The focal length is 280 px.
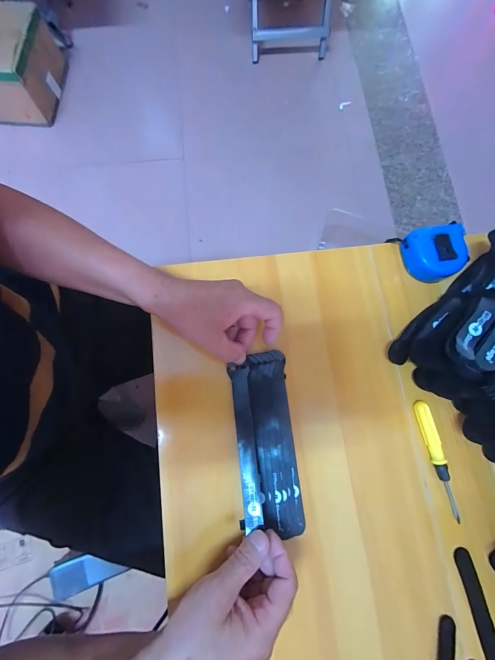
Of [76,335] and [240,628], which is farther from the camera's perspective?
[76,335]

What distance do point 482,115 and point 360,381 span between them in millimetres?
1744

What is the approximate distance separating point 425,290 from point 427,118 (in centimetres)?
106.3

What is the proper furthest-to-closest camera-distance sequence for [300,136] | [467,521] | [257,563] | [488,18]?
[488,18], [300,136], [467,521], [257,563]

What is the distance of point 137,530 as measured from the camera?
1.356 feet

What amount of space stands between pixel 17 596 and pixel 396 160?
153.3 centimetres

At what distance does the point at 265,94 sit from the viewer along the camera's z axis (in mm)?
1075

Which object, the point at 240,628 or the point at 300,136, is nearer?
the point at 240,628

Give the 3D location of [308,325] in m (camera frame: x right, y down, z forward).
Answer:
(0.079, -0.005, 0.357)

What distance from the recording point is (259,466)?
31.8 cm

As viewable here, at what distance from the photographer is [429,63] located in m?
1.31

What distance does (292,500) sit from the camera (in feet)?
1.01

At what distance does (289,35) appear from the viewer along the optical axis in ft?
3.37

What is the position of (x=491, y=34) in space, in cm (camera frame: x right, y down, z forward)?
(103.4, -125.2, 117.2)

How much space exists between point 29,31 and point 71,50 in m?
0.26

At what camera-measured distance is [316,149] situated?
1052 mm

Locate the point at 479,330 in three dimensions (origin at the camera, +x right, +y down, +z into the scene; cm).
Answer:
(23.2, 0.0, 27.7)

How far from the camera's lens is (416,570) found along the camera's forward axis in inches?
12.28

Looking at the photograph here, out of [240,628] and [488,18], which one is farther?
[488,18]

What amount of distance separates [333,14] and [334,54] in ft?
0.72

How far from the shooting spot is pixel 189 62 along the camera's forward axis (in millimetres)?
1182

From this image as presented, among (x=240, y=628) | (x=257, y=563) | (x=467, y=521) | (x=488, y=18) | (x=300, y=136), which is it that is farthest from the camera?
(x=488, y=18)

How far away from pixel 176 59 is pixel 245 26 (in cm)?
31.2
